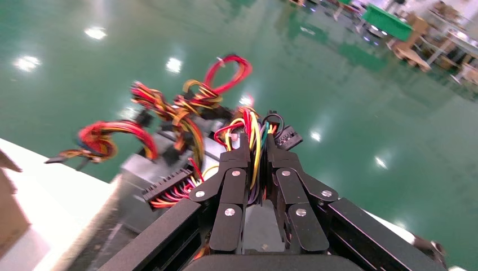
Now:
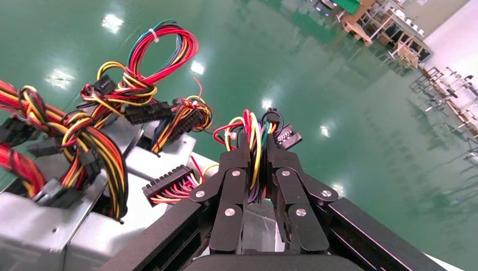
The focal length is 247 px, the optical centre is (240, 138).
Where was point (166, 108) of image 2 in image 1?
[227, 111]
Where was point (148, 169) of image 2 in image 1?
[216, 152]
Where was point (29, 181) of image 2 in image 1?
[151, 148]
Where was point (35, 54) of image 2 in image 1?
[120, 93]
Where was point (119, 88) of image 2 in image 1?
[198, 97]
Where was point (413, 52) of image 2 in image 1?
out of view
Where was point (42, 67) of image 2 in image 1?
[124, 102]
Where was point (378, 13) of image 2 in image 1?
[435, 37]
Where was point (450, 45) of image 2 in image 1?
out of view
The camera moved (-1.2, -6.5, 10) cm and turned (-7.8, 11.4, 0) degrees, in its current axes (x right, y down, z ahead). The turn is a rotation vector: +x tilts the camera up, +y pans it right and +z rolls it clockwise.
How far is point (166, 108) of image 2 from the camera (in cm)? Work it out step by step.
Match in image 1: (227, 111)
Lens distortion: small
Corrected for the turn = (227, 111) rotated by (7.8, -11.4, 0) degrees = (175, 75)
Disparity in y = 75 - 108 = -33 px
Pixels from centre = 75 - 138 = -63 px
Depth = (focal length * move down - pixels from centre * move ahead) / disparity = (247 * (-6.5) - (-63) * 10) / (-33) = (-1605.5 - (-630)) / (-33) = -975.5 / (-33) = 29.6 cm
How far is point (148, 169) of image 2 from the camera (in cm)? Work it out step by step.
Match in image 1: (216, 152)
Lens distortion: small
Corrected for the turn = (216, 152) rotated by (7.8, -11.4, 0) degrees = (165, 118)
Disparity in y = 118 - 169 = -51 px
Pixels from centre = 118 - 138 = -20 px
Depth = (focal length * move down - pixels from centre * move ahead) / disparity = (247 * (-6.5) - (-20) * 10) / (-51) = (-1605.5 - (-200)) / (-51) = -1405.5 / (-51) = 27.6 cm
